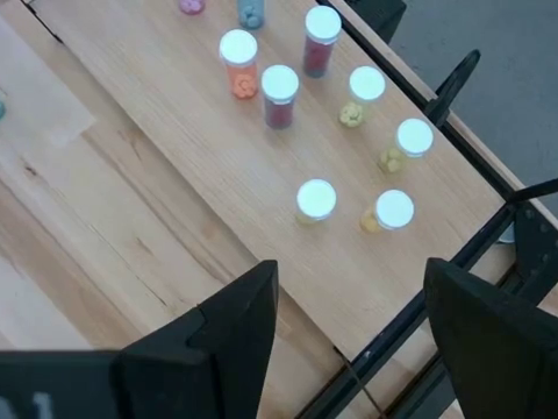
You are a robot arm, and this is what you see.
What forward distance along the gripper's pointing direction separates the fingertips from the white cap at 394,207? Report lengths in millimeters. 147
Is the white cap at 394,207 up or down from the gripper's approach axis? down
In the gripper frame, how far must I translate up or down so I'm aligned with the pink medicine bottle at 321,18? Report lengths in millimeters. up by 91
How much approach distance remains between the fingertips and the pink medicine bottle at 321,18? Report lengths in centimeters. 21.2
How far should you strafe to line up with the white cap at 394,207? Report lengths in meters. right by 0.042
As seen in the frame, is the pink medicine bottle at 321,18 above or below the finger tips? above
